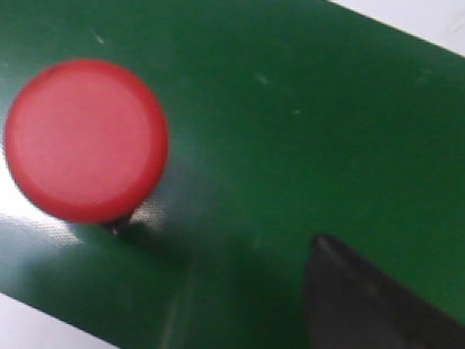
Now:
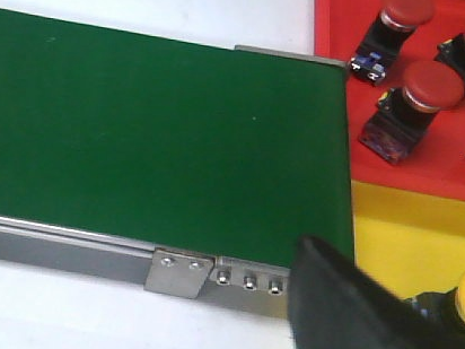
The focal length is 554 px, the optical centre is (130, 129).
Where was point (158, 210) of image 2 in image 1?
out of view
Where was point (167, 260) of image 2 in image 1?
out of view
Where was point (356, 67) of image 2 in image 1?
out of view
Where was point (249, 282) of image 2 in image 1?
out of view
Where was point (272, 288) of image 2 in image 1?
out of view
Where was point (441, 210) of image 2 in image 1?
out of view
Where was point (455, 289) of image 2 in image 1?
out of view
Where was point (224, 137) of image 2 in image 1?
out of view
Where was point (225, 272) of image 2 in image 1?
out of view
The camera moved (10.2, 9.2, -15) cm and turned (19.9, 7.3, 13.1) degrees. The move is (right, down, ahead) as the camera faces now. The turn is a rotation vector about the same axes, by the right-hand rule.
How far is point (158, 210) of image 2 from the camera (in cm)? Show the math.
Match in image 1: out of view, so can't triangulate
Estimated depth: about 31.1 cm
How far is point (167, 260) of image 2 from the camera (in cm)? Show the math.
Match in image 1: out of view, so can't triangulate
Estimated depth: about 30.1 cm
